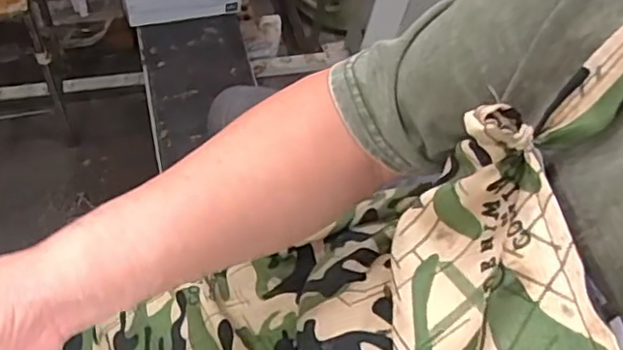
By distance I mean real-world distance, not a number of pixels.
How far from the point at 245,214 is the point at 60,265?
0.384ft

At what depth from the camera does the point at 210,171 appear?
1.230 ft

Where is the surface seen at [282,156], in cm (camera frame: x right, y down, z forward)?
(-2.1, -1.3, 39.0)

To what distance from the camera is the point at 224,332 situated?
1.756 feet

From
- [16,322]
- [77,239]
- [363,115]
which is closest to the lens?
[16,322]

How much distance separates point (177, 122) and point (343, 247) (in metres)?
0.811

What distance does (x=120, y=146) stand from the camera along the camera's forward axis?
1.584m

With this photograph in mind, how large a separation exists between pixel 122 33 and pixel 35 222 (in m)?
0.573

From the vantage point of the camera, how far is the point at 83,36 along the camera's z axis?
5.030 ft

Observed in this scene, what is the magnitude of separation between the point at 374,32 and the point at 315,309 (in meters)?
1.203

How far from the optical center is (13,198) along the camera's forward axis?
1508 mm

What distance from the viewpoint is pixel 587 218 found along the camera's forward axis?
0.859 feet

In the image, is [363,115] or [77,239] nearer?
[77,239]

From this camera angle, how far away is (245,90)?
77.5cm

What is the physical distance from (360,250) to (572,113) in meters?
0.274

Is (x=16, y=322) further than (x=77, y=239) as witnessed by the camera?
No

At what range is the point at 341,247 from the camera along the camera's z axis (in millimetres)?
554

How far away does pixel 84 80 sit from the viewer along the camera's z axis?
1.579 m

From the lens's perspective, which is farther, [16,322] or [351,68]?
[351,68]

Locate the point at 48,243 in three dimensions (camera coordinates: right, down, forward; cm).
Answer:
(-15.2, 4.0, 32.7)

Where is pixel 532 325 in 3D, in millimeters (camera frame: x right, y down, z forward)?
(76, 52, 241)

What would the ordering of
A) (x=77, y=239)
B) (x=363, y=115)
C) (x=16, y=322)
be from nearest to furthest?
1. (x=16, y=322)
2. (x=77, y=239)
3. (x=363, y=115)

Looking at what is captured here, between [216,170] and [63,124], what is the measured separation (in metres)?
1.335
